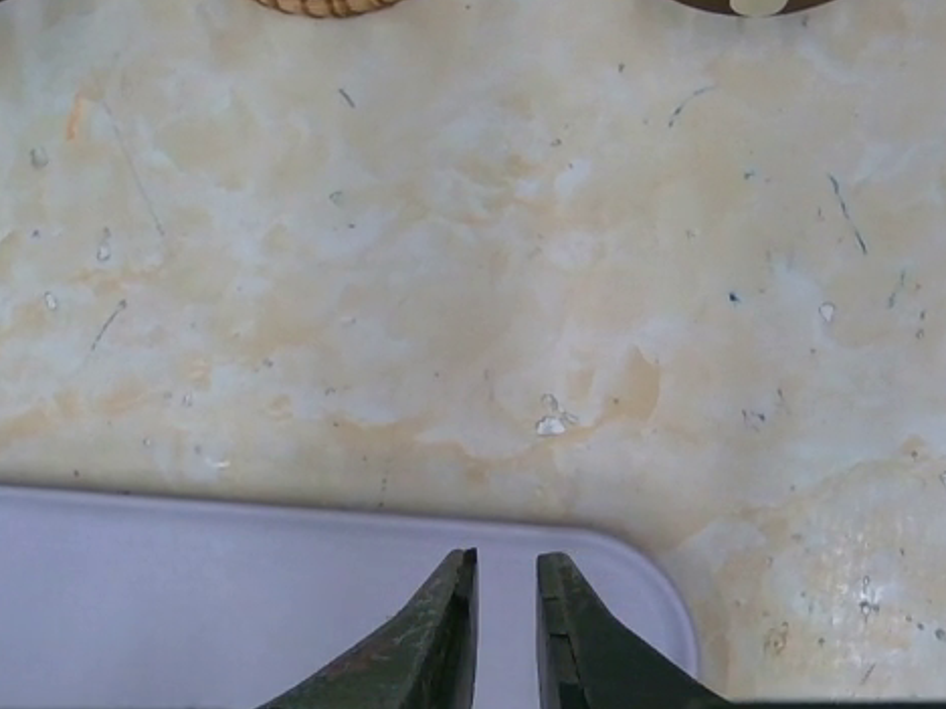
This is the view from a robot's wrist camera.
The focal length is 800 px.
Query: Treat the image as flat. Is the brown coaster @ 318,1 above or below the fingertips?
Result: The brown coaster @ 318,1 appears above the fingertips in the image.
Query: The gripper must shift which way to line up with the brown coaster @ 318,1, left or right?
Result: That's left.
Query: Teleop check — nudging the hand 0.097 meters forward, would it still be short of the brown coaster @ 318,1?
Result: Yes.
